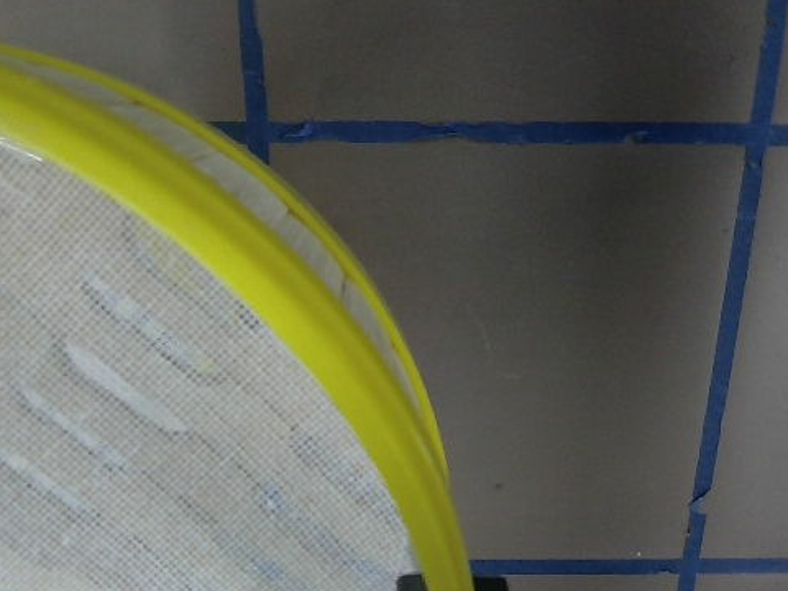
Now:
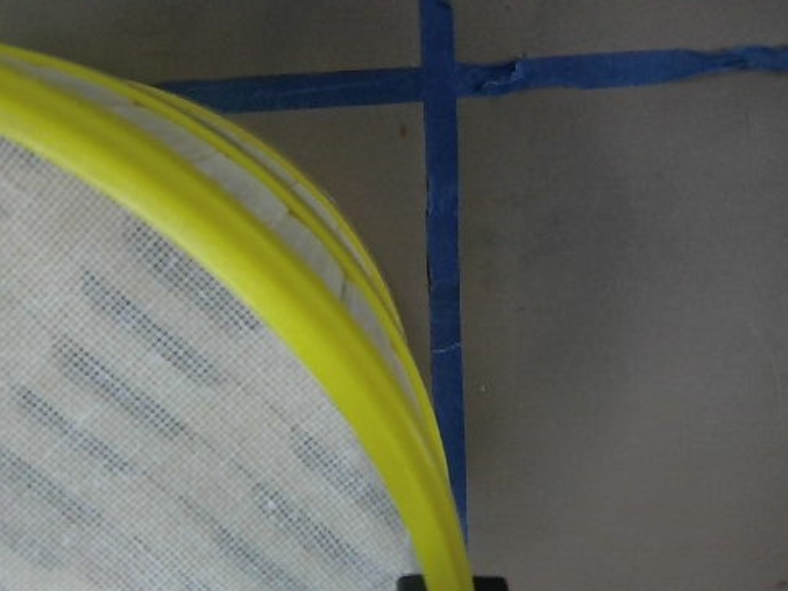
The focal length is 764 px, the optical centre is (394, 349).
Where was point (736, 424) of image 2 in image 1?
[461, 372]
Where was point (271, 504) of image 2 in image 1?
moved
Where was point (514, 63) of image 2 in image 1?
[304, 123]
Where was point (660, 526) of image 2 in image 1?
hidden
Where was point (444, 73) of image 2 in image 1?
[260, 126]
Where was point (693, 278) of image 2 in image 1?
[427, 270]
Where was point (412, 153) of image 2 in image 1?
hidden
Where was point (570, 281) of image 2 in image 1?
hidden
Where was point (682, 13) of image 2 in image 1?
[412, 99]
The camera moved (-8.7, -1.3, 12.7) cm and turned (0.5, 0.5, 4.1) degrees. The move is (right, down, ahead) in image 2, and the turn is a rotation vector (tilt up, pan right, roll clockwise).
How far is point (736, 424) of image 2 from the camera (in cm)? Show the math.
In image 1: (461, 372)
Lens distortion: small
With the camera's turn undone = (461, 372) rotated by (-0.5, -0.5, -4.1) degrees = (456, 374)
Disparity in x = 456 - 736 = -280 px
Pixels from centre = 456 - 394 = 62 px
Depth = (focal length * move right - pixels from centre * move ahead) / disparity = (764 * (-8.7) - 62 * 12.7) / (-280) = (-6646.8 - 787.4) / (-280) = -7434.2 / (-280) = 26.6 cm
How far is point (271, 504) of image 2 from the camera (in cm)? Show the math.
In image 1: it moved, so can't triangulate
Estimated depth ≈ 16.4 cm
